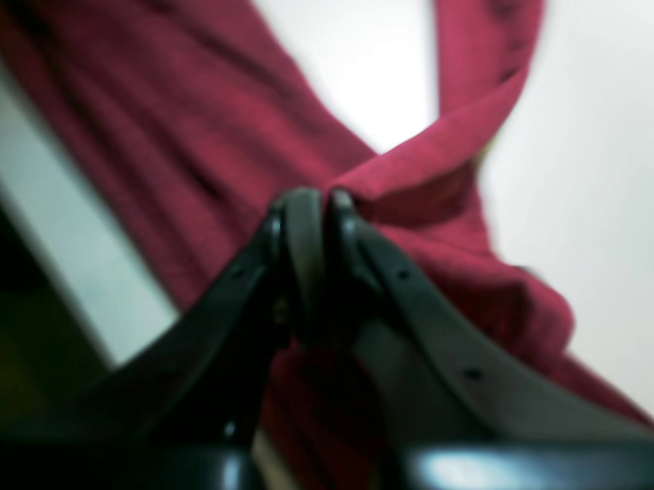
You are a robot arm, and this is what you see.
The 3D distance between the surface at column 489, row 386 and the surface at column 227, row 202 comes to 7.0 inches.
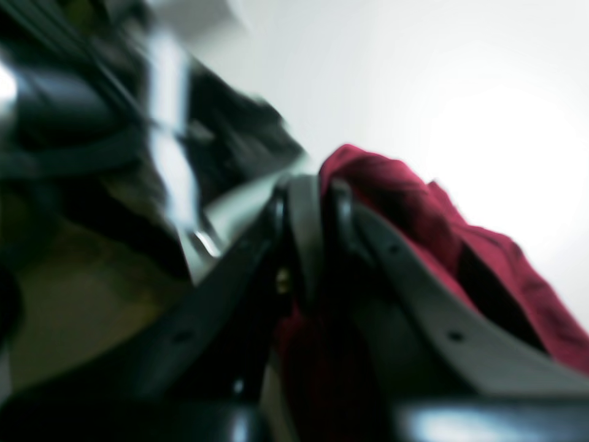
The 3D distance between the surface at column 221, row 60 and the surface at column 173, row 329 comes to 13.1 inches.
